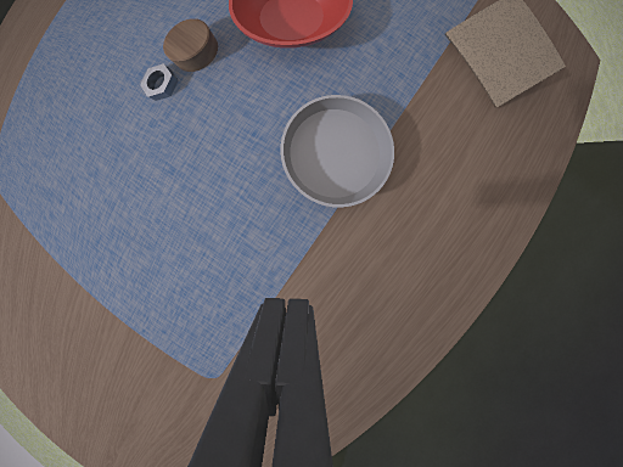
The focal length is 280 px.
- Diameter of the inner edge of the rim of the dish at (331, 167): 7.3cm
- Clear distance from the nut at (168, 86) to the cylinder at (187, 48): 0.6cm
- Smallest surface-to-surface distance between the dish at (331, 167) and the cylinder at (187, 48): 8.6cm
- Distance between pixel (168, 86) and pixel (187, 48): 3.5cm
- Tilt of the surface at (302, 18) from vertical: 90°
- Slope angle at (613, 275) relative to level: 90°
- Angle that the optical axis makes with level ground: 80°
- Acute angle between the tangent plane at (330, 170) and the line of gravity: 90°
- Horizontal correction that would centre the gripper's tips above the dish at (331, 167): 7.5cm
